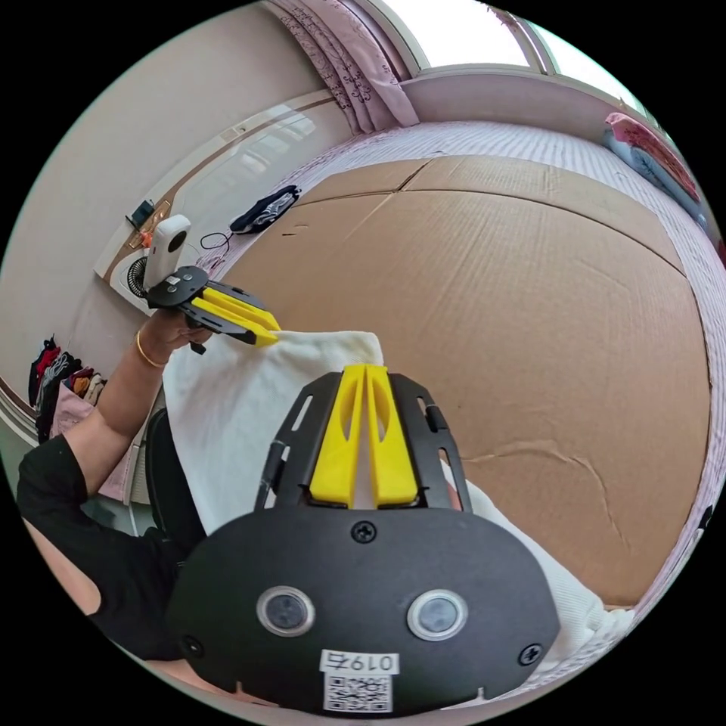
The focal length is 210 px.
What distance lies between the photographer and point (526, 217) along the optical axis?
0.255 metres

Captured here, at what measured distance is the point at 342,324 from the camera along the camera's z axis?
300 millimetres

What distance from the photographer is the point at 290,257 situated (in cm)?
48.0

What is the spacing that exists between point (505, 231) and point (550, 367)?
24.0cm

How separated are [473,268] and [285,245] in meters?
0.527

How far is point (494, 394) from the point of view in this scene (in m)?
0.186

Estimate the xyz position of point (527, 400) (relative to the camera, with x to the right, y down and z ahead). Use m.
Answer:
(0.156, 0.032, 0.170)

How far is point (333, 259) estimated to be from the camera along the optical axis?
39.2cm

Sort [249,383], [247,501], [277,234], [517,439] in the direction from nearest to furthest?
[517,439] → [247,501] → [249,383] → [277,234]

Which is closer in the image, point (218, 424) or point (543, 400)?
point (543, 400)

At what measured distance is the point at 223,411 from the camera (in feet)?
1.040

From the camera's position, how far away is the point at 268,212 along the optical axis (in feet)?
2.472

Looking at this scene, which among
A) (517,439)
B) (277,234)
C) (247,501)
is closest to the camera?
(517,439)

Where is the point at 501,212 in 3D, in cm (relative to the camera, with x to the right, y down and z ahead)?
(24.6, -28.1, 28.0)

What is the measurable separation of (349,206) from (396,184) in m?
0.153

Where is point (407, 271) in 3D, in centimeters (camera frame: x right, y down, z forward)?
(6.3, -14.4, 29.8)

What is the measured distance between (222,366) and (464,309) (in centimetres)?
43.2

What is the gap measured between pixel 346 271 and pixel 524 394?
328 mm

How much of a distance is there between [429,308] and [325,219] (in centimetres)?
47.6

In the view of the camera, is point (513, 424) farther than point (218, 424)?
No

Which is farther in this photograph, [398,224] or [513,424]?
[398,224]

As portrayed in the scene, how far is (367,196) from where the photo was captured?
0.495m

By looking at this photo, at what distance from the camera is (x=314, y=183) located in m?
0.878
